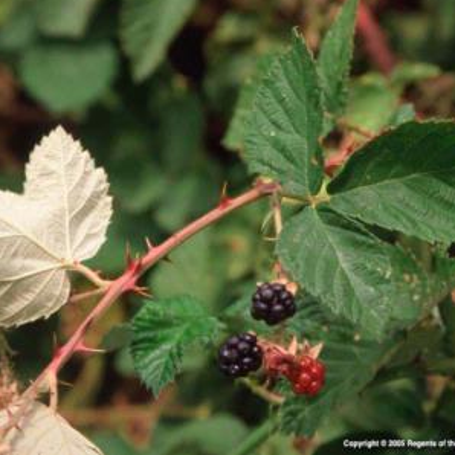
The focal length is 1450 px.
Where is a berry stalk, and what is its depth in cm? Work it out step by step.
Position in the image: (132, 284)
Edges: (3, 431), (260, 180)
Apparent size = √((260 − 3)² + (431 − 180)²) = 359 px
Actual size ≈ 11.6 cm
Depth = focal length × actual size / apparent size = 1450 × 11.6 / 359 = 46.9 cm
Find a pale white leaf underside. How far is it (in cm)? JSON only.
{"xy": [14, 232], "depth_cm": 47.3}
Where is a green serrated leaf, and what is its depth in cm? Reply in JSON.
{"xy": [431, 180], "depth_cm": 46.7}
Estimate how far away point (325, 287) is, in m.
0.454
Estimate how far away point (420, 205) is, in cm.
46.6
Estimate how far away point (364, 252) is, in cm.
46.1
